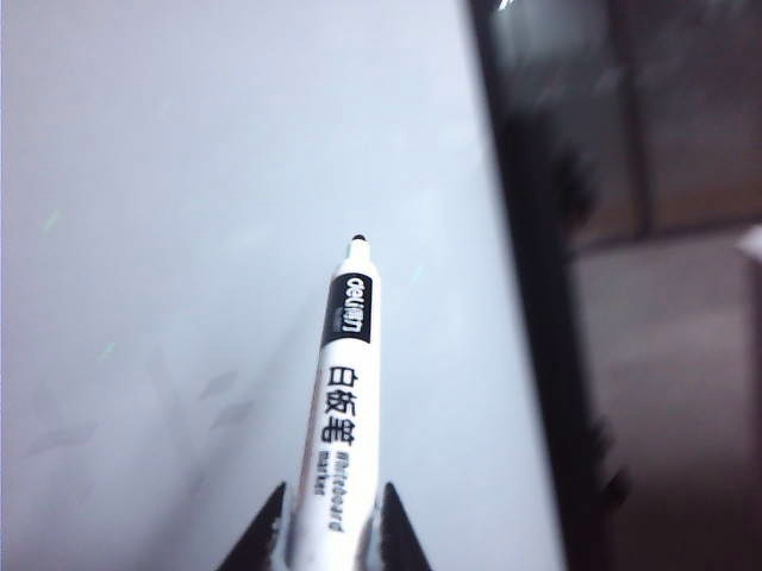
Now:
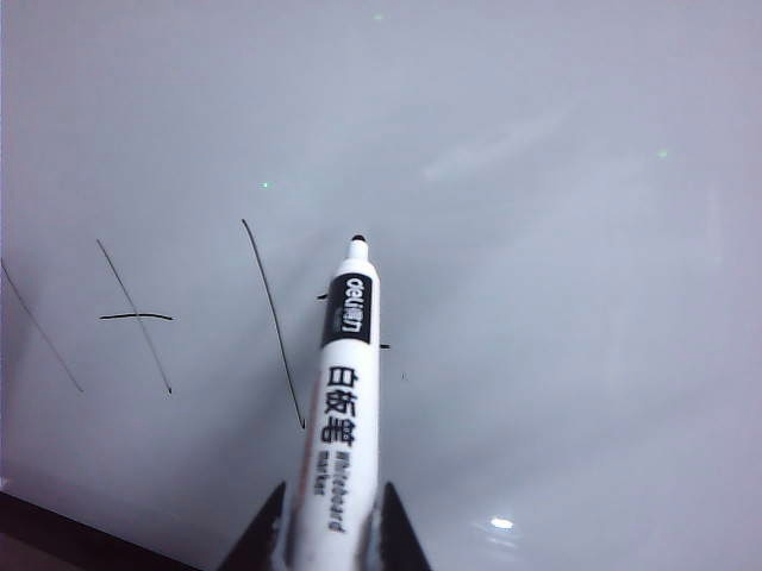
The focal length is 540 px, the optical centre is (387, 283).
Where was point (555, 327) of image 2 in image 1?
hidden
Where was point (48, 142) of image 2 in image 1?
[11, 324]
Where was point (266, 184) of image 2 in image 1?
[171, 328]
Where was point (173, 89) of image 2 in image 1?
[114, 285]
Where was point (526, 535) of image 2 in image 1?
hidden
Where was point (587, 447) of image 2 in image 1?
hidden
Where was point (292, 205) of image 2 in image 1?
[188, 337]
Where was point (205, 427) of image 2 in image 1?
[116, 518]
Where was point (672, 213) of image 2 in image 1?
hidden
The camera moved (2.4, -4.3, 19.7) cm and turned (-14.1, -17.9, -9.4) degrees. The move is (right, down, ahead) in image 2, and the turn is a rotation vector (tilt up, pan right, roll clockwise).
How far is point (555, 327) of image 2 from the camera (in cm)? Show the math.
Same point in image 1: hidden, so can't triangulate
Depth ≈ 19.6 cm
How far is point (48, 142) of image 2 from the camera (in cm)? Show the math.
Same point in image 1: (11, 324)
Lens distortion: small
Corrected for the turn = (11, 324) rotated by (14.1, 17.9, 9.4) degrees = (226, 151)
Parallax in x = 226 − 48 = 178 px
Pixels from centre = 226 − 387 = -161 px
Depth = (focal length × move right − pixels from centre × move ahead) ÷ parallax = (540 × 2.4 − (-161) × 19.7) ÷ 178 = (1296 − (-3171.7)) ÷ 178 = 4467.7 ÷ 178 = 25.1 cm
